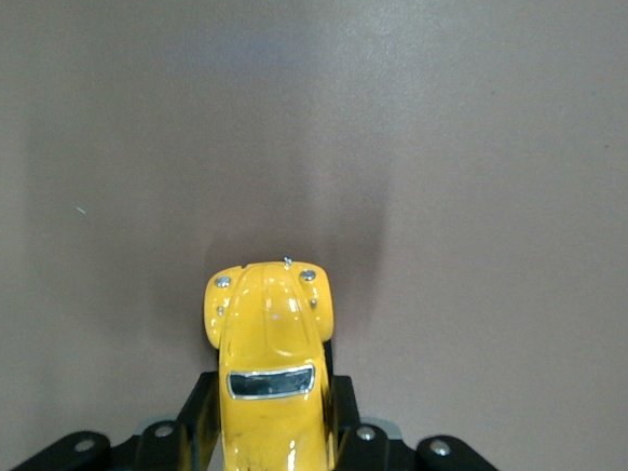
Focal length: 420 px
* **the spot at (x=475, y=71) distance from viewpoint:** 16.4 cm
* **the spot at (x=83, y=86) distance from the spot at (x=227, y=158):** 5.9 cm
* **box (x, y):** no box in this image
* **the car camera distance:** 13.4 cm
